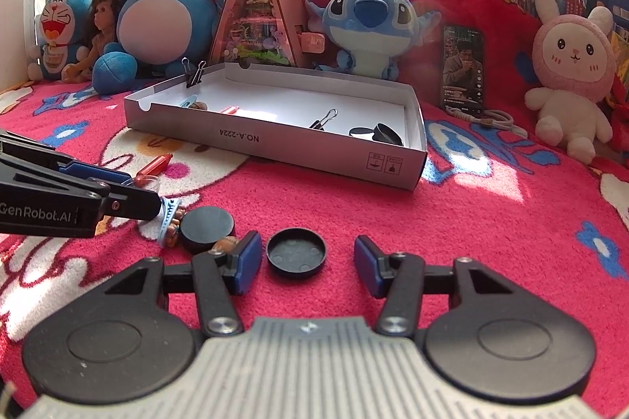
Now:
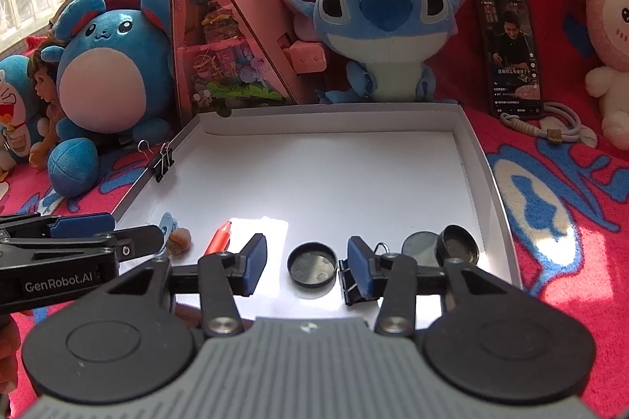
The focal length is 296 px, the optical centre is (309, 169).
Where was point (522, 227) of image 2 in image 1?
[441, 147]
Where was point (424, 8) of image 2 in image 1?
[395, 18]
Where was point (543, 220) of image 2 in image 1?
[460, 149]
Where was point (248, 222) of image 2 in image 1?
[248, 113]
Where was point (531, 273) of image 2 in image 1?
[445, 167]
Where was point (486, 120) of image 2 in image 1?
[433, 108]
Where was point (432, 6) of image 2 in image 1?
[401, 18]
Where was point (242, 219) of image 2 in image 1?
[244, 111]
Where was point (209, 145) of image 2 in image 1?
[226, 83]
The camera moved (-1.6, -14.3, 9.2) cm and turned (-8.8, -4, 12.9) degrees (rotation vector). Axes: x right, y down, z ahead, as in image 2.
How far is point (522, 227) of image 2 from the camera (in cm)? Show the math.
In image 1: (441, 147)
Lens distortion: too large to triangulate
Estimated depth ≈ 18.0 cm
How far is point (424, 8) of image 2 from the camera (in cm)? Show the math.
In image 1: (395, 18)
Lens distortion: too large to triangulate
Estimated depth ≈ 22.6 cm
